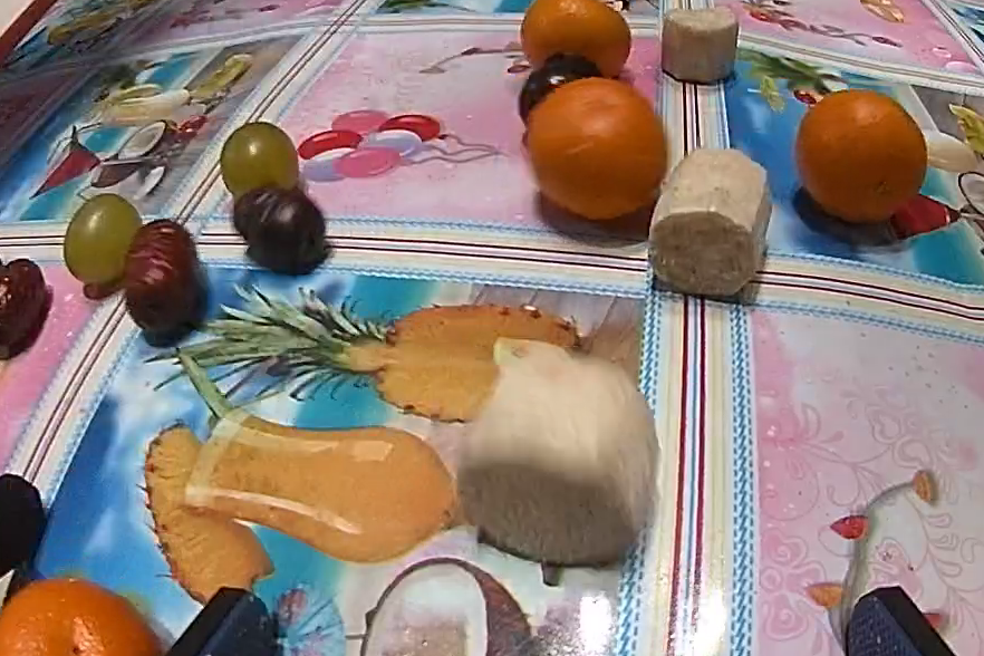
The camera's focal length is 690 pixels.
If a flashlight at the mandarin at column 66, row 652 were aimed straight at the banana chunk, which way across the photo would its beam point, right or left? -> right
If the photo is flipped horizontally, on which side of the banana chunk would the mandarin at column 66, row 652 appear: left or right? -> right
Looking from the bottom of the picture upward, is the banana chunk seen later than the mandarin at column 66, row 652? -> yes
